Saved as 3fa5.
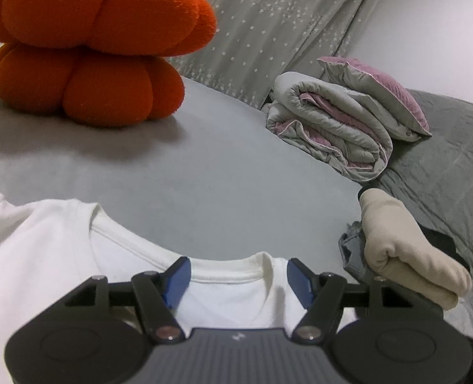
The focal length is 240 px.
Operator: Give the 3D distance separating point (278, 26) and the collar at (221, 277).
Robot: roughly 216.4 centimetres
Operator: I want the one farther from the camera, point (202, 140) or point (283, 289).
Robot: point (202, 140)
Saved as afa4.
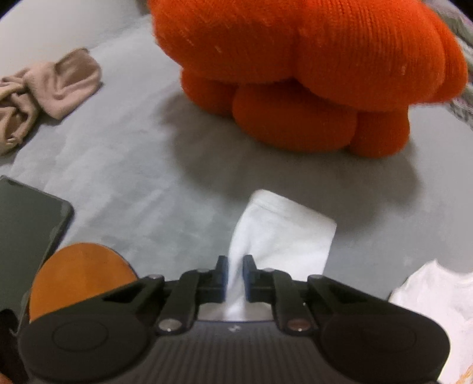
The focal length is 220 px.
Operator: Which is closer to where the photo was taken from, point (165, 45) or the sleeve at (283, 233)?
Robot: point (165, 45)
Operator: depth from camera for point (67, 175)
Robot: roughly 20.9 centimetres
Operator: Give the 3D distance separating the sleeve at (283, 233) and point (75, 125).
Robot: roughly 33.6 centimetres
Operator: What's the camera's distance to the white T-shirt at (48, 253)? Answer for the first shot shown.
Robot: roughly 9.8 centimetres
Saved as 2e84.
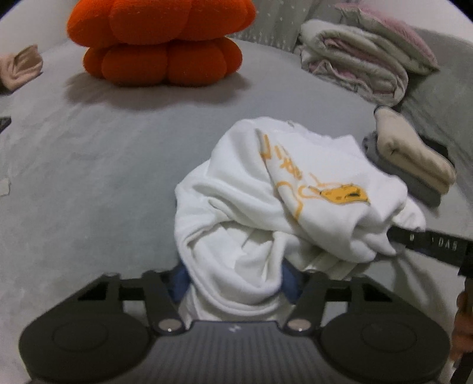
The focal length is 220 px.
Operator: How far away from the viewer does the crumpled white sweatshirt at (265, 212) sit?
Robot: roughly 15.7 centimetres
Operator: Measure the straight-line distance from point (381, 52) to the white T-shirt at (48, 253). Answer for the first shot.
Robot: roughly 215.4 centimetres
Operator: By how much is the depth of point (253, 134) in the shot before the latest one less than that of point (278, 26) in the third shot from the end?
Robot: 145.9 centimetres
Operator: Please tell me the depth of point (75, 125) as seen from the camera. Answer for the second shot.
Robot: roughly 26.3 centimetres
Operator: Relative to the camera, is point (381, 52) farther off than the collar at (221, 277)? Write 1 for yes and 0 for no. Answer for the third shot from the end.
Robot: 1
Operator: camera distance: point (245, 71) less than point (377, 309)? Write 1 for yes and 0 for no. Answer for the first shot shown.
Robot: 0
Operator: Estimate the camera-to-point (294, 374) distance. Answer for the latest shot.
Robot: roughly 4.0 centimetres
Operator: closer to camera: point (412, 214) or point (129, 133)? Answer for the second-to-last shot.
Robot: point (412, 214)
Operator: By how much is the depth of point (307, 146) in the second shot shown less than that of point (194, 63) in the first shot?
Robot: 158.6 centimetres
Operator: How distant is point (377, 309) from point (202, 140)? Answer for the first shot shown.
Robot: roughly 34.2 centimetres
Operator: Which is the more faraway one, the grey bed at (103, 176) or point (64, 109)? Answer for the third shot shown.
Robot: point (64, 109)
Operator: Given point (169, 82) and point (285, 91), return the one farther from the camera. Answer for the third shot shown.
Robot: point (285, 91)
